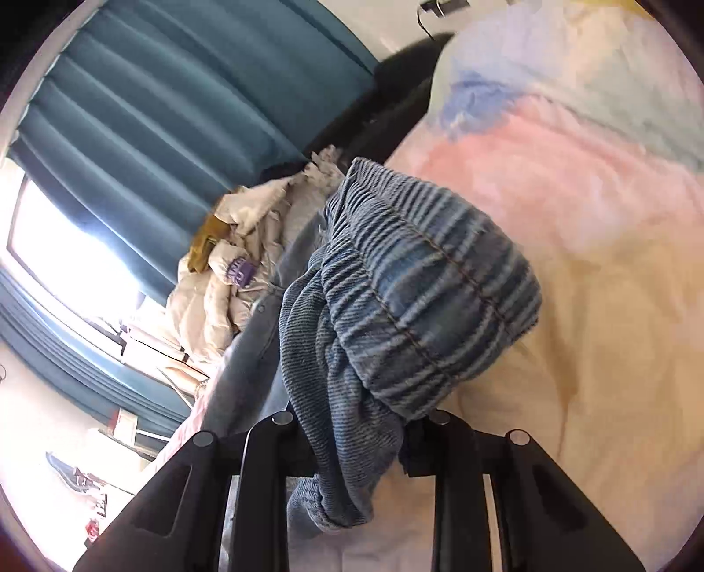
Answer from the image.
> What's the camera-distance offset of point <312, 175> beyond point <496, 401>? Give it in centimetres.
about 75 cm
> how far is it point <303, 86> to point <311, 153>
Give it in centimetres.
about 38 cm
> Estimate the distance between the camera and point <180, 289>. Give it in centimetres.
about 100 cm
> What's the distance from my viewpoint to point <203, 205>? Give it in centimetres.
about 111 cm
> How far off is point <303, 86> from whoever took this picture? Give it in centimetres.
about 102 cm
> How far is point <135, 225> from me, looking through this camera? Give it in centimetres.
about 97 cm
